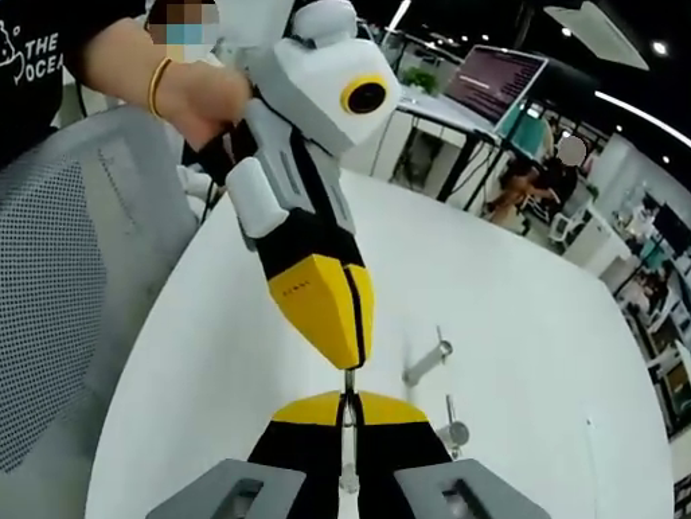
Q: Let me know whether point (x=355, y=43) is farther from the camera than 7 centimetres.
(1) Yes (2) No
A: (1) Yes
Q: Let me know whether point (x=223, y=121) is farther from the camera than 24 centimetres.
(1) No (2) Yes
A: (1) No
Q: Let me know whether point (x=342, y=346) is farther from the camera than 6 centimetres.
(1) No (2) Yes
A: (2) Yes
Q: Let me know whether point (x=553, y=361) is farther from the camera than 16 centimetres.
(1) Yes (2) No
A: (1) Yes
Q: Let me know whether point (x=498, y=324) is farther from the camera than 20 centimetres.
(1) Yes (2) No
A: (1) Yes
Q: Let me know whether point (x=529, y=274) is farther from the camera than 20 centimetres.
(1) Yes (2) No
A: (1) Yes
